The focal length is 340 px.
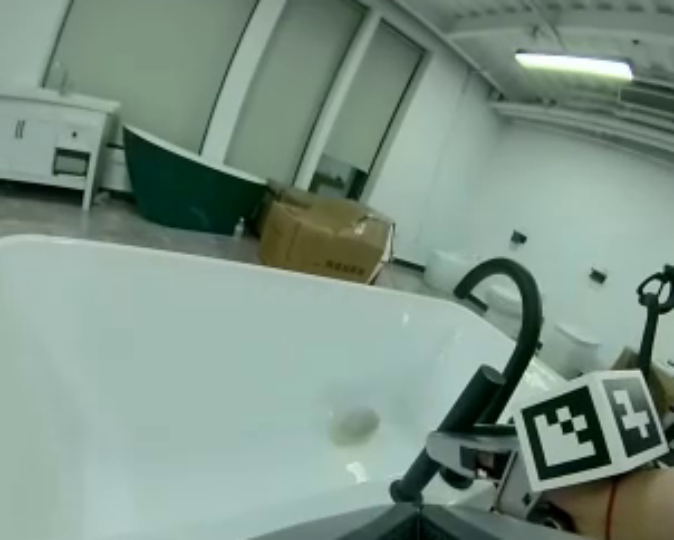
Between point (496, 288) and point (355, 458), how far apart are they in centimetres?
289.4

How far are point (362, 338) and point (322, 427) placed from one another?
31.3 centimetres

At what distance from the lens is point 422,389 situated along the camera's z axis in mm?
1198

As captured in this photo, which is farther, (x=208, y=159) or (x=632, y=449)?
(x=208, y=159)

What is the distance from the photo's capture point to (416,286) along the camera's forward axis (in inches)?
150.90

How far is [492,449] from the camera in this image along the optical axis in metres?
0.23

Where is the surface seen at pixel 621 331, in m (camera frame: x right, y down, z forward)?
(2.755, 0.497, 2.517)

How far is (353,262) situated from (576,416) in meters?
2.42

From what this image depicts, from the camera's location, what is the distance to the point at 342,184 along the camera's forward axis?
4.07 meters

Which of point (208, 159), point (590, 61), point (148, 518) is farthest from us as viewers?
point (208, 159)

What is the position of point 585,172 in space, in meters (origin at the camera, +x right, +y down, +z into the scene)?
(2.718, -1.243, 3.190)

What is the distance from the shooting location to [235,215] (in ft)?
9.72

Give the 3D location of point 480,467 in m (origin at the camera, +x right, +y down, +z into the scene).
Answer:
(0.117, 0.166, 0.233)

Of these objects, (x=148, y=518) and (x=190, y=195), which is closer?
(x=148, y=518)

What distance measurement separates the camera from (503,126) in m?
4.33

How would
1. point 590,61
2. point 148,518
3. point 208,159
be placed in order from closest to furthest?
point 148,518 < point 590,61 < point 208,159

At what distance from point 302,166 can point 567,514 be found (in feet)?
12.44

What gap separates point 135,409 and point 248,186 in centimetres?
240.3

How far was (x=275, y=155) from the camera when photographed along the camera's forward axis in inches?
142.10

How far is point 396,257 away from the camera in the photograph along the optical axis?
15.034 feet

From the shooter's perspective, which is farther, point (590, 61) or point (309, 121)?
point (309, 121)

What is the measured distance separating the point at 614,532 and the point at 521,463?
0.09 meters

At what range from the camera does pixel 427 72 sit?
3.69 m
